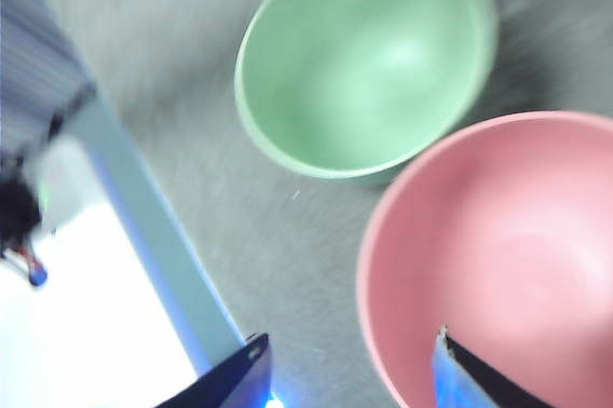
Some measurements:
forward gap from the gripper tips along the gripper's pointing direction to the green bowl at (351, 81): 25.0 cm
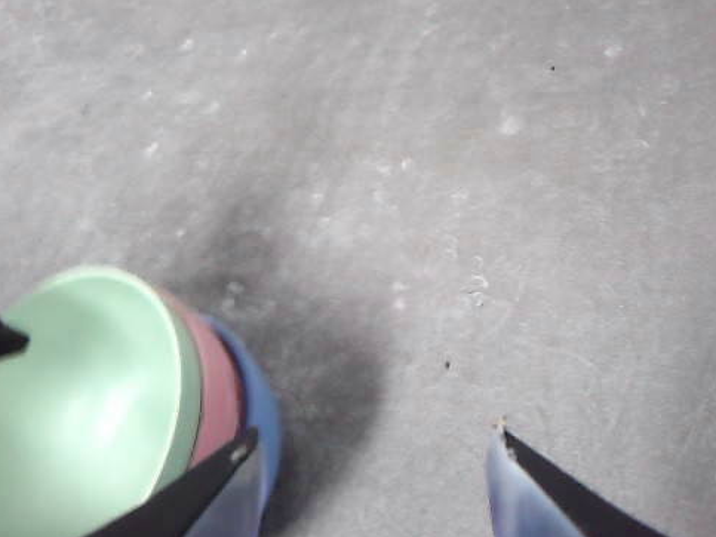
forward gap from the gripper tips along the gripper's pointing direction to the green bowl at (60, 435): 18.9 cm
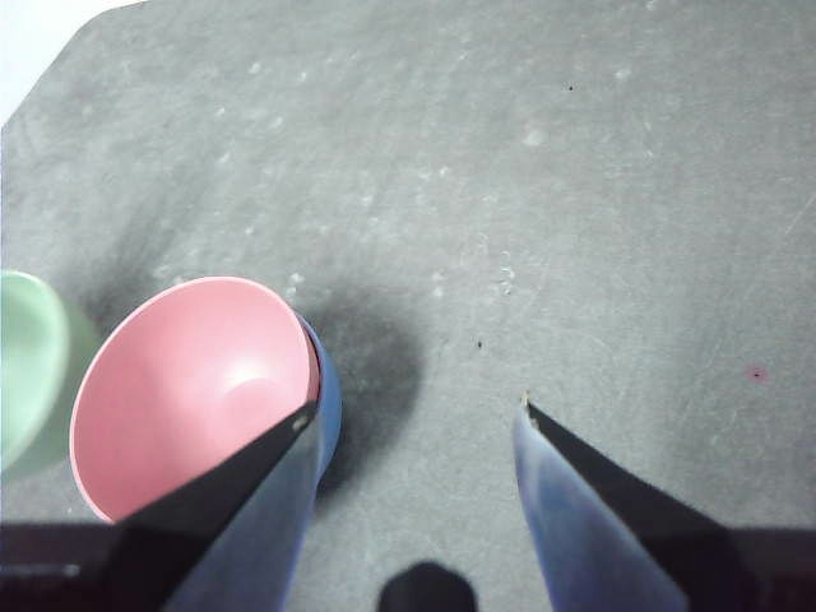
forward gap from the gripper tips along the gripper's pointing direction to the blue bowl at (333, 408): 18.7 cm
